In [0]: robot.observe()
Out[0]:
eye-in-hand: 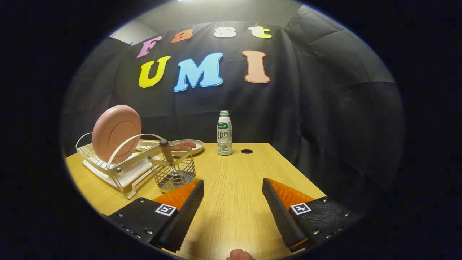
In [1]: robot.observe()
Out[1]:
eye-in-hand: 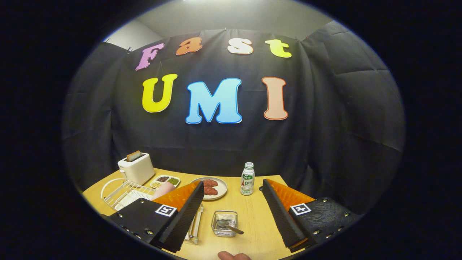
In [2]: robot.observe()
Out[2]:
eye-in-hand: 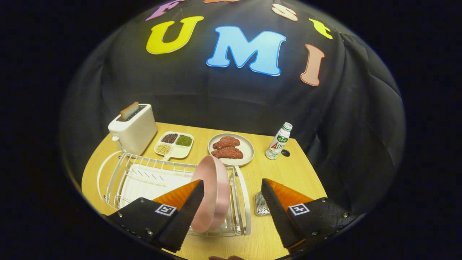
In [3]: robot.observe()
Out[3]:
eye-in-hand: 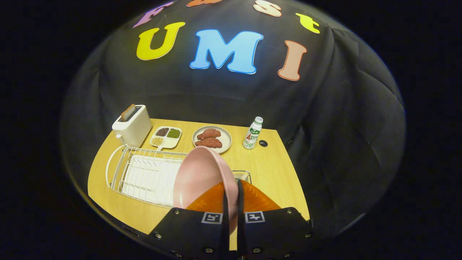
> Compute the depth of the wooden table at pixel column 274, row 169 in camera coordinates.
about 527 millimeters
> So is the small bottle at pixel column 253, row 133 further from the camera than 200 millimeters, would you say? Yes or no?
yes
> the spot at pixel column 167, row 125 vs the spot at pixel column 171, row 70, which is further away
the spot at pixel column 167, row 125
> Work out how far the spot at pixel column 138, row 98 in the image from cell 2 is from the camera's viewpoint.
about 492 millimeters
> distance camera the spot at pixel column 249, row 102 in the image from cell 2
about 570 millimeters
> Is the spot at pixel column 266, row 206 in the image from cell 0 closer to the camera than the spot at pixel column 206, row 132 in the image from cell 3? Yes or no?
yes
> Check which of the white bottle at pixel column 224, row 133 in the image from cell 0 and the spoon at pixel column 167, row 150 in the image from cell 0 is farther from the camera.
the white bottle
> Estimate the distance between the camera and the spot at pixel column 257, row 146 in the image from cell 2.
about 587 millimeters
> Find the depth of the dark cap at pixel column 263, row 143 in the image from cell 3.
about 663 millimeters
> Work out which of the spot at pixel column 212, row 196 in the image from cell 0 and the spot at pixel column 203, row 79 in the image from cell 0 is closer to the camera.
the spot at pixel column 212, row 196 in the image from cell 0
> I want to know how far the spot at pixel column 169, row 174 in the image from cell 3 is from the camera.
about 402 millimeters
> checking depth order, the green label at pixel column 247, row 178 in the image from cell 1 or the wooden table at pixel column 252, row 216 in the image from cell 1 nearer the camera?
the wooden table
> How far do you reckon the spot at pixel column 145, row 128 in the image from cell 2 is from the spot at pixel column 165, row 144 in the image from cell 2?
about 126 millimeters
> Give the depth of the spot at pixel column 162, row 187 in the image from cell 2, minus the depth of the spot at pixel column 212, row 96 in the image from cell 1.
-350 millimeters
